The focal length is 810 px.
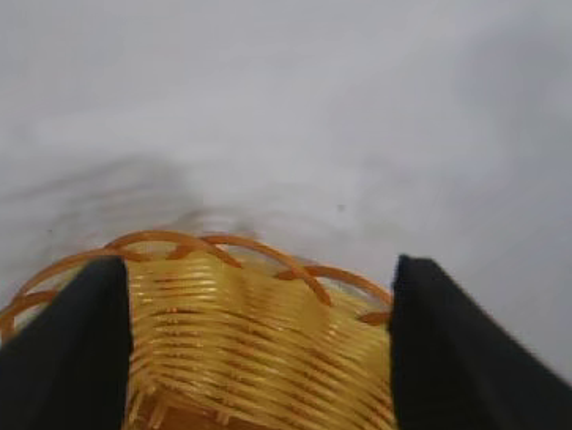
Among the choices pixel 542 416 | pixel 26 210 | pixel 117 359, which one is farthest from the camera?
pixel 26 210

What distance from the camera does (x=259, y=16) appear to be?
0.312 meters

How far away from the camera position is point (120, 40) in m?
0.306

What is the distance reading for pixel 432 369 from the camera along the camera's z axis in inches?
4.12

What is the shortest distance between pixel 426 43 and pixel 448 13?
0.016 meters

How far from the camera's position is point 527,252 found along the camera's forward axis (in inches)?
12.22

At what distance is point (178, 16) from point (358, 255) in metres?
0.114

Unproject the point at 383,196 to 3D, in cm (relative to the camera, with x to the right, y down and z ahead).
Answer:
(3.7, -0.7, 30.9)

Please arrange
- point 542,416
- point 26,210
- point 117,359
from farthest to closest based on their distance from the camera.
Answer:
point 26,210 → point 117,359 → point 542,416

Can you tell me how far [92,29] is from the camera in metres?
0.305

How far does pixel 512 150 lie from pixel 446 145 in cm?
2.6

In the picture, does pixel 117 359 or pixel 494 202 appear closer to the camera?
pixel 117 359

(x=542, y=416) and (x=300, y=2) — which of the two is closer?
(x=542, y=416)

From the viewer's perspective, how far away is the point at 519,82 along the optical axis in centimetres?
31.9

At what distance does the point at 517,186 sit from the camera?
31.4 cm

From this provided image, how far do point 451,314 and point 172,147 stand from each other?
0.700 feet

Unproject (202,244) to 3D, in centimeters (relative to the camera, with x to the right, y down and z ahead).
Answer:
(-2.9, 1.0, 28.2)

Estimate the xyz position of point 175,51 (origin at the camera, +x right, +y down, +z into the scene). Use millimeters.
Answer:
(-42, -63, 307)

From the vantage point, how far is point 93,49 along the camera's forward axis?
304 mm

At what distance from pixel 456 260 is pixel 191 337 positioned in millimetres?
103

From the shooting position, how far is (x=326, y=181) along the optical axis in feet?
1.010

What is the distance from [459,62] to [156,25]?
0.119 meters
